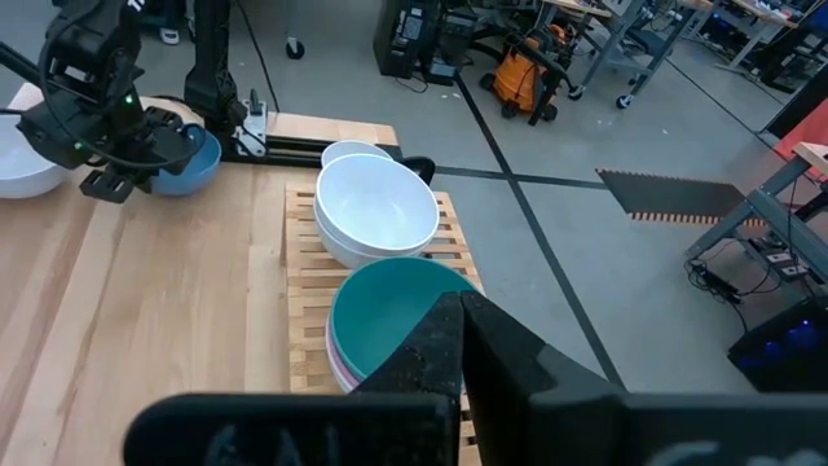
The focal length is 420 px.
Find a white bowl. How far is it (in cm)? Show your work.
Position in the image: (378, 214)
Opposite edges: (316, 198), (438, 213)
Size in pixels = sqrt((438 - 316)^2 + (213 - 198)^2) = 123 px
Real size: about 14.6 cm
Distance from the camera = focal length * real size / size in pixels = 420 * 14.6 / 123 = 49.9 cm
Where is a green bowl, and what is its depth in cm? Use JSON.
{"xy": [386, 297], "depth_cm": 42.2}
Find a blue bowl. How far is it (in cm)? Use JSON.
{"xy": [171, 185], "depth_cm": 67.0}
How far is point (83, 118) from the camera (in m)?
0.491
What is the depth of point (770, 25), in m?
5.363
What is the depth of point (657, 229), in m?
2.671
